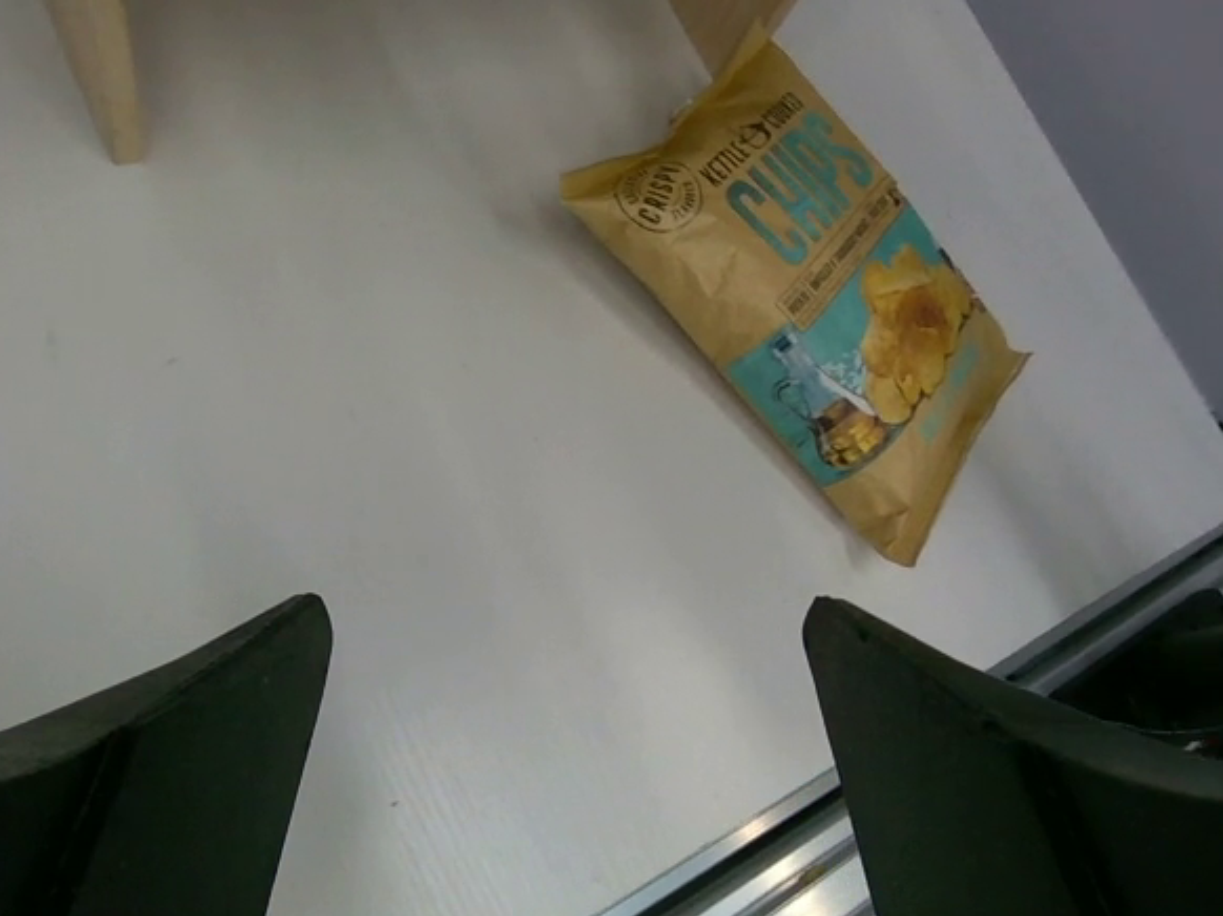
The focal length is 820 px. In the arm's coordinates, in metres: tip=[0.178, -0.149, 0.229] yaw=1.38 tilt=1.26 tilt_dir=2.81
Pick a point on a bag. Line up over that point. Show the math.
Bag: at (759, 221)
Spot straight below the gripper: (371, 732)
Offset right in the picture ≈ 0.159 m
Offset up in the picture ≈ 0.256 m
Picture right, in the arm's axes = (cos(yaw), sin(yaw)) = (cos(1.38), sin(1.38)) = (0.190, 0.982)
Picture up, in the arm's axes = (-sin(yaw), cos(yaw)) = (-0.982, 0.190)
Move = offset right * picture right + offset up * picture up = 0.159 * (0.190, 0.982) + 0.256 * (-0.982, 0.190) = (-0.221, 0.205) m
Goal = tip + move = (0.178, -0.149) + (-0.221, 0.205) = (-0.043, 0.056) m
Length of the move = sqrt((-0.221)^2 + 0.205^2) = 0.301 m
Lined up to begin with (within 0.02 m)? 0.301 >= 0.02, so no
